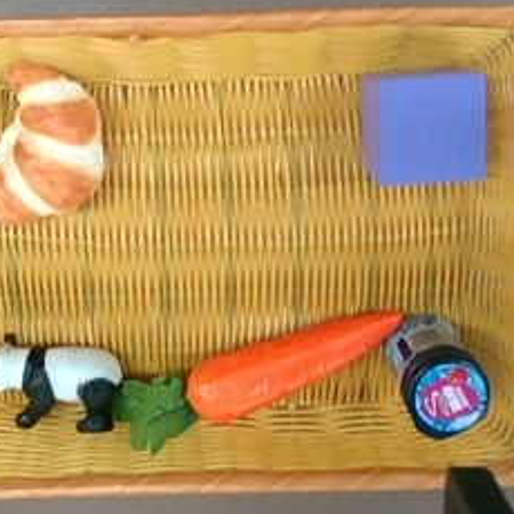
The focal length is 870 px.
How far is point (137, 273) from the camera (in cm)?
55.9
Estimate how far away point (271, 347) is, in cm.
54.5
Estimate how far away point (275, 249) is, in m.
0.556
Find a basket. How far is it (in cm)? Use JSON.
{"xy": [240, 226], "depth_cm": 55.5}
